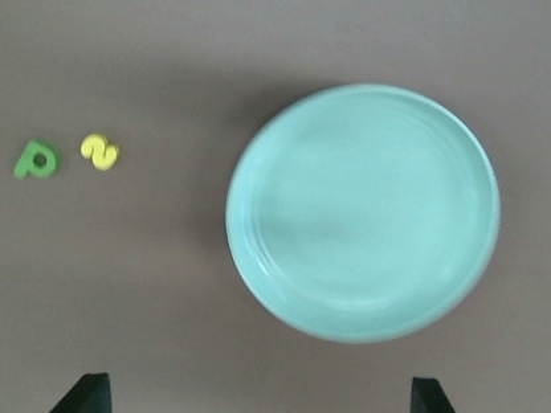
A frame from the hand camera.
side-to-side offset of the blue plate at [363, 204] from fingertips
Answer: 2.4 inches to the right
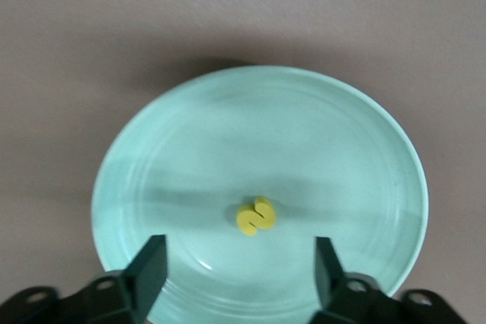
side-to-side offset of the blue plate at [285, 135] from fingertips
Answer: 0.9 inches to the right
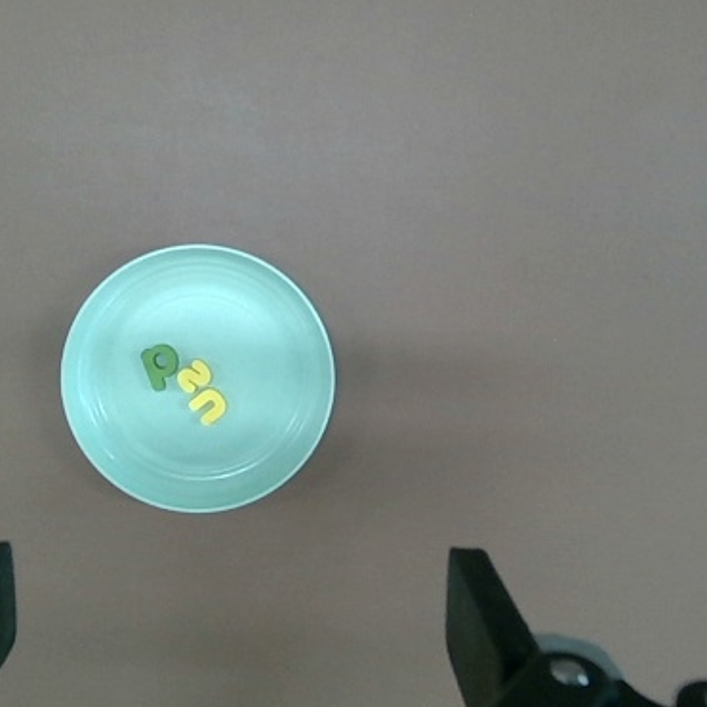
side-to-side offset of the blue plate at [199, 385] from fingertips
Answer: 2.0 inches to the left
